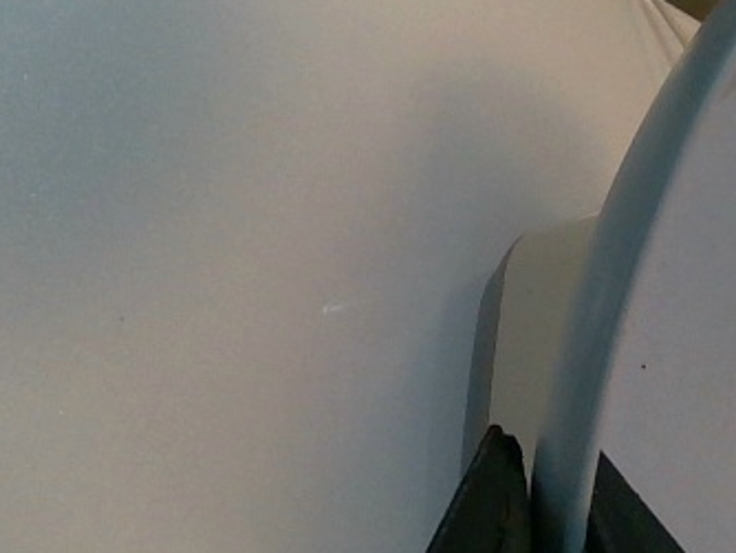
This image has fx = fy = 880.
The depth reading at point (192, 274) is 41.8 cm.
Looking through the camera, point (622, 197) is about 8.5 cm away.
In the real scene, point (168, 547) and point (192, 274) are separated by 12.1 cm, point to point.
